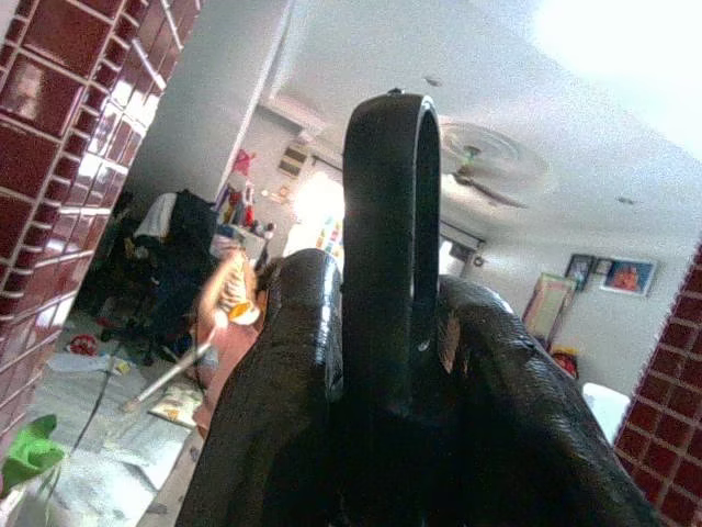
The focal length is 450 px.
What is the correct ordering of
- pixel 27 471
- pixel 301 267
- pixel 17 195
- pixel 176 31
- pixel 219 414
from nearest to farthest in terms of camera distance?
pixel 219 414 < pixel 301 267 < pixel 17 195 < pixel 176 31 < pixel 27 471

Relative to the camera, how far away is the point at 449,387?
0.071 metres

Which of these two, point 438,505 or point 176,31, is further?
point 176,31

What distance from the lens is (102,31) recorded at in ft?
1.143

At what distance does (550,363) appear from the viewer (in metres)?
0.062

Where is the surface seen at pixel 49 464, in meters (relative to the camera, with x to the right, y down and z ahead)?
(-0.633, 0.418, 0.911)

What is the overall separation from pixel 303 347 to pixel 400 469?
0.024m

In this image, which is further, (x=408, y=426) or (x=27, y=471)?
(x=27, y=471)

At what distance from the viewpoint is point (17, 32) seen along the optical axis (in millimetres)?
321

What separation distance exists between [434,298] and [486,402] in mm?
24

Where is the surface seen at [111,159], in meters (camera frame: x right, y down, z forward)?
(-0.245, -0.103, 0.441)

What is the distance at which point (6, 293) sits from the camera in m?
0.342

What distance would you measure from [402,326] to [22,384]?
0.528 metres

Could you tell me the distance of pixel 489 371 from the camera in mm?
63

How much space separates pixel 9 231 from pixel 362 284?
0.381 m

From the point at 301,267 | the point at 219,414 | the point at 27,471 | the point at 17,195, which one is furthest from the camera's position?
the point at 27,471

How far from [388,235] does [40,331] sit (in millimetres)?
486

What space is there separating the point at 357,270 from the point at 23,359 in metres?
0.479

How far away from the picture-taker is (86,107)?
14.00 inches

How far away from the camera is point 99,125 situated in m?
0.374

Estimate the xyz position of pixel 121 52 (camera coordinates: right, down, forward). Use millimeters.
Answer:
(-194, -174, 364)

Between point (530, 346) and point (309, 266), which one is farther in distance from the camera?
point (309, 266)

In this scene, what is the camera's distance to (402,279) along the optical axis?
71mm
